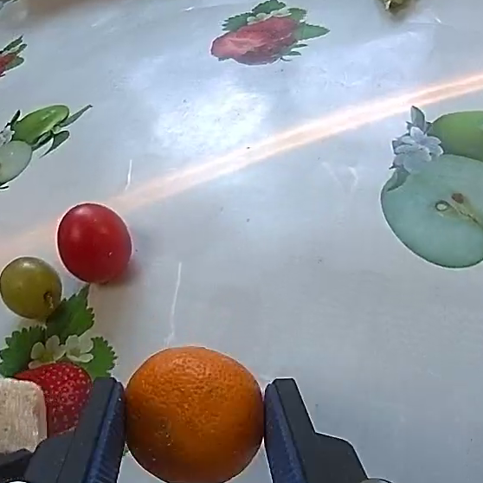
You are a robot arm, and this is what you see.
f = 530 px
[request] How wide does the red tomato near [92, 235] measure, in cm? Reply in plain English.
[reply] To fit around the red tomato near [92, 235], the fingers should spread 3.0 cm.
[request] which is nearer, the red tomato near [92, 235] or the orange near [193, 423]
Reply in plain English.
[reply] In the depth comparison of the red tomato near [92, 235] and the orange near [193, 423], the closer one is the orange.
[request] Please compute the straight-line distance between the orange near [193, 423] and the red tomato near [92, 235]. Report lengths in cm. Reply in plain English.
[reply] As the crow flies, the orange near [193, 423] to the red tomato near [92, 235] is 11.1 cm.
